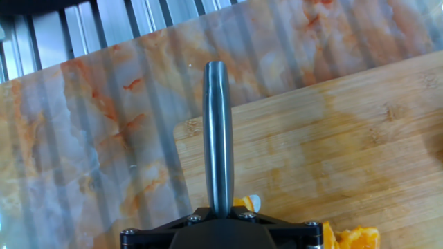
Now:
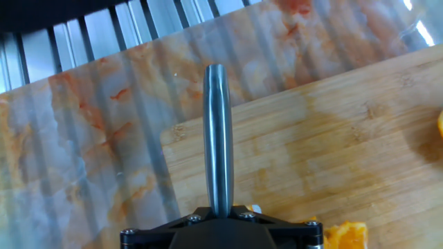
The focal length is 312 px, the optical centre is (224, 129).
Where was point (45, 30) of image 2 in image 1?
[56, 12]
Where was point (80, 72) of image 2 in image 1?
[93, 60]
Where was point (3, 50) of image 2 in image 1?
[13, 32]
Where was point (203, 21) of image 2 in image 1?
[220, 8]
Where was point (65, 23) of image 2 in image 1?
[77, 6]
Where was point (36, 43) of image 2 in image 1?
[47, 25]
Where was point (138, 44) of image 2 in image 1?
[152, 31]
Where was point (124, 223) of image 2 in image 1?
[136, 216]
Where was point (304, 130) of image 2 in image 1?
[321, 130]
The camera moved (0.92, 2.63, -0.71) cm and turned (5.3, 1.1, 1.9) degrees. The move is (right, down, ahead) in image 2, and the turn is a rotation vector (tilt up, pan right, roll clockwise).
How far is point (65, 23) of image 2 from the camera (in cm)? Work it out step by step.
In image 1: (77, 6)
Lens distortion: small
Without the rotation = (77, 6) rotated by (-5.3, -1.1, -1.9) degrees = (71, 42)
Disparity in y = 42 − 23 = 19 px
Pixels from centre = 42 − 129 = -87 px
Depth = (focal length × move down − pixels from centre × move ahead) ÷ disparity = (312 × 2.63 − (-87) × (-0.71)) ÷ 19 = (820.56 − 61.77) ÷ 19 = 758.79 ÷ 19 = 39.9 cm
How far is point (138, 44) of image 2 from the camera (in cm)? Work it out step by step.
In image 1: (152, 31)
Lens distortion: small
Without the rotation = (152, 31) rotated by (-5.3, -1.1, -1.9) degrees = (145, 64)
Disparity in y = 64 − 44 = 20 px
Pixels from centre = 64 − 129 = -65 px
Depth = (focal length × move down − pixels from centre × move ahead) ÷ disparity = (312 × 2.63 − (-65) × (-0.71)) ÷ 20 = (820.56 − 46.15) ÷ 20 = 774.41 ÷ 20 = 38.7 cm
